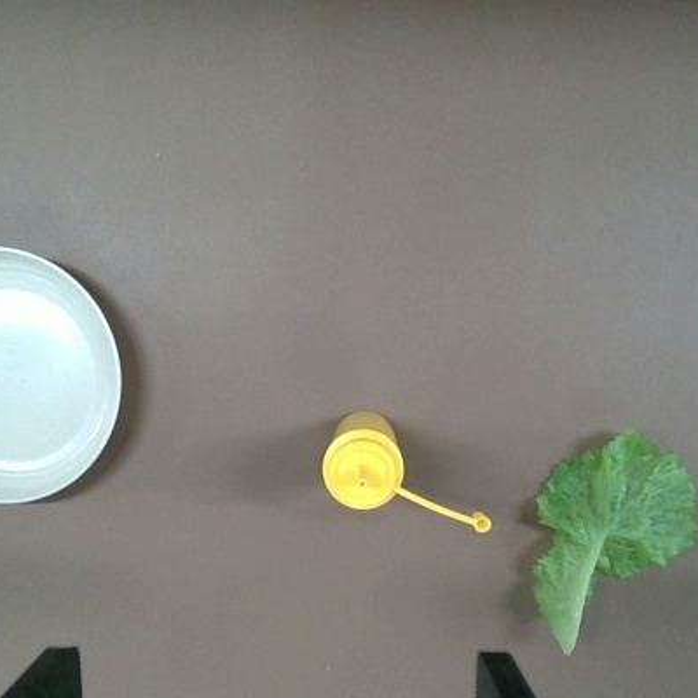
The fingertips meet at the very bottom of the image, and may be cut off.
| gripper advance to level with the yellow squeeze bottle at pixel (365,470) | 21.8 centimetres |
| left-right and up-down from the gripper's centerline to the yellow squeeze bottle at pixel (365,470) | right: 3.3 centimetres; up: 0.7 centimetres |
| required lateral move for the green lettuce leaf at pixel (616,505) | right |
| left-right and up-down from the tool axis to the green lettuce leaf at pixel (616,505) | right: 23.0 centimetres; down: 4.2 centimetres |
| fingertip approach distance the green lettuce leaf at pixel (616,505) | 33.6 centimetres |
